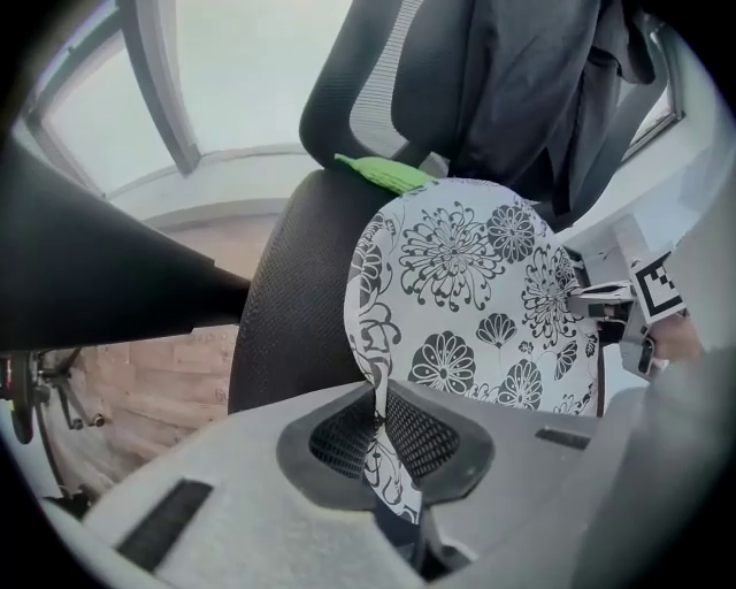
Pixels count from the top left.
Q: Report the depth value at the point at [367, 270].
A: 13.1 cm.
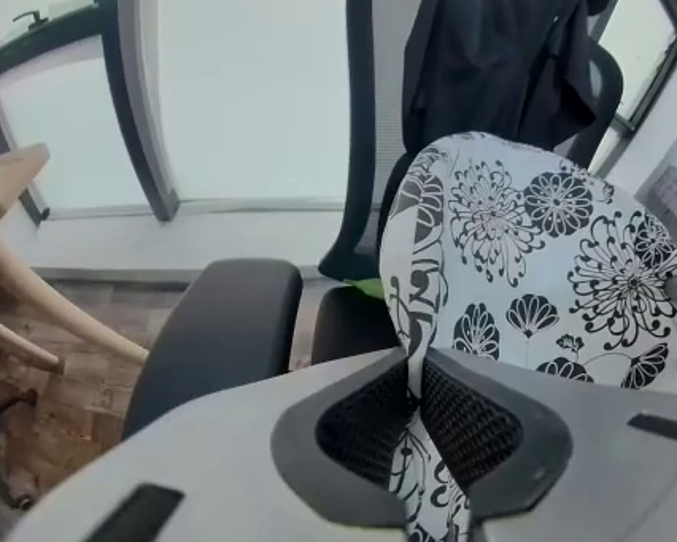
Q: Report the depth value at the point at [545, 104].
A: 19.7 cm.
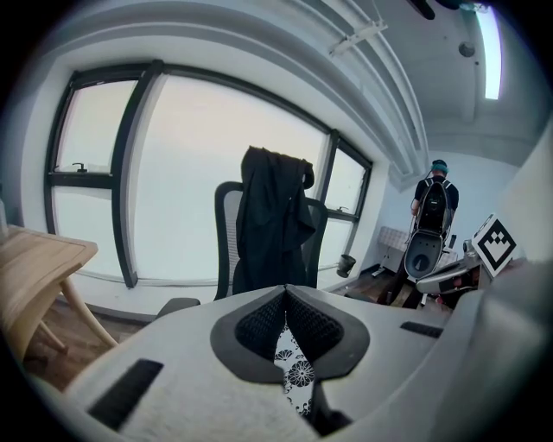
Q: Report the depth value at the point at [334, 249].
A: 174.6 cm.
